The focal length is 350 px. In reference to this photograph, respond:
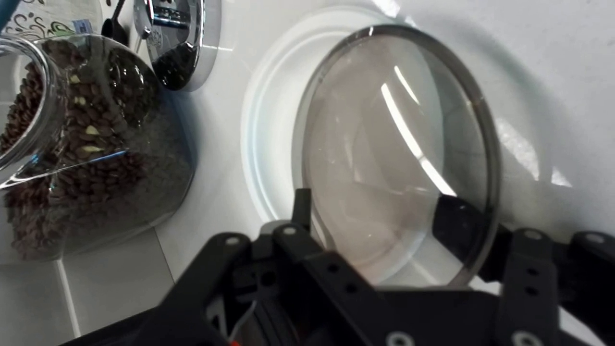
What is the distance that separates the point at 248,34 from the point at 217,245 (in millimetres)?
198

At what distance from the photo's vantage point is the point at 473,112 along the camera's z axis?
0.148m

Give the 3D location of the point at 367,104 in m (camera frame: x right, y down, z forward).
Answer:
(0.029, -0.036, 0.182)

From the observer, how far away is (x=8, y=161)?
24.1 centimetres

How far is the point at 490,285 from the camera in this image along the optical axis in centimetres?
15.2

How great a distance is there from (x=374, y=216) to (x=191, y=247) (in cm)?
26.3

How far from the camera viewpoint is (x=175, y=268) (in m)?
0.423

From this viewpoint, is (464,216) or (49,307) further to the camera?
(49,307)

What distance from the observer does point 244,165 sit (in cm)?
26.4

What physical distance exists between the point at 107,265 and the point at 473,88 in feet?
1.381

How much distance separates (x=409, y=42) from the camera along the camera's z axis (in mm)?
160

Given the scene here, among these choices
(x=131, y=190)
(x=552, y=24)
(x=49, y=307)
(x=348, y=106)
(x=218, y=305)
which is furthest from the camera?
(x=49, y=307)

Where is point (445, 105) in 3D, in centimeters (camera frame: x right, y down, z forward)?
(6.0, -3.1, 15.6)

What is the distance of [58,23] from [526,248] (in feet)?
1.989

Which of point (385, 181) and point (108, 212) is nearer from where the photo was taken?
point (385, 181)

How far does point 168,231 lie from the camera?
427 millimetres

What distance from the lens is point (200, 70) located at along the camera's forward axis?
30.9cm

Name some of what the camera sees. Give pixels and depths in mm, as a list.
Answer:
- white plate (266, 111): 243 mm
- table (216, 134): 315 mm
